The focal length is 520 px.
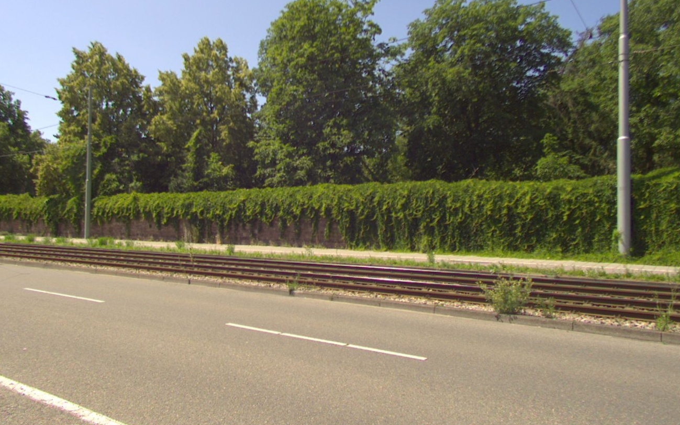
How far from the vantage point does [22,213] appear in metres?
39.9

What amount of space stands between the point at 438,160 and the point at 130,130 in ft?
85.4

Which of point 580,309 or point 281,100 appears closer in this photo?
point 580,309

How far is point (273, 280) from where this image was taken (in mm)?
12834

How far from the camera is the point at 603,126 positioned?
43.6 m

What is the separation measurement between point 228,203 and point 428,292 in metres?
19.0

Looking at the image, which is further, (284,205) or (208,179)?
(208,179)

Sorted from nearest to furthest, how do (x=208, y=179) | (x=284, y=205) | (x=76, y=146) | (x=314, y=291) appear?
(x=314, y=291) < (x=284, y=205) < (x=208, y=179) < (x=76, y=146)

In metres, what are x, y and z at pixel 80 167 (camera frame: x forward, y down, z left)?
(35.98, -3.19, 18.92)

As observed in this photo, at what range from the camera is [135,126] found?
38506mm

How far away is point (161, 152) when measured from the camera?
3873 centimetres

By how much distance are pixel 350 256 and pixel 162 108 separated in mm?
26809

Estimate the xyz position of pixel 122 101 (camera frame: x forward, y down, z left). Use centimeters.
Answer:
(4066, -879, 1775)

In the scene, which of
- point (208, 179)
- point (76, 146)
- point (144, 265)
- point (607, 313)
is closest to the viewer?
point (607, 313)

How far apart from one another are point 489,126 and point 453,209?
9.83 meters

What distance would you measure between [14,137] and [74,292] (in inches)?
2570

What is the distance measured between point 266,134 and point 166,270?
22103 mm

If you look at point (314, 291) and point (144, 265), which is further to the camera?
point (144, 265)

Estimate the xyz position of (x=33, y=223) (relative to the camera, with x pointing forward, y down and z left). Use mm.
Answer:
(39376, 883, 24687)

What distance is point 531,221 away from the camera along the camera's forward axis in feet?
65.6

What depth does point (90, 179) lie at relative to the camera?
3562 centimetres

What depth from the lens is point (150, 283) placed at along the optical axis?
38.7 feet

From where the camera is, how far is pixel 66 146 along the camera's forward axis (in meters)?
37.0
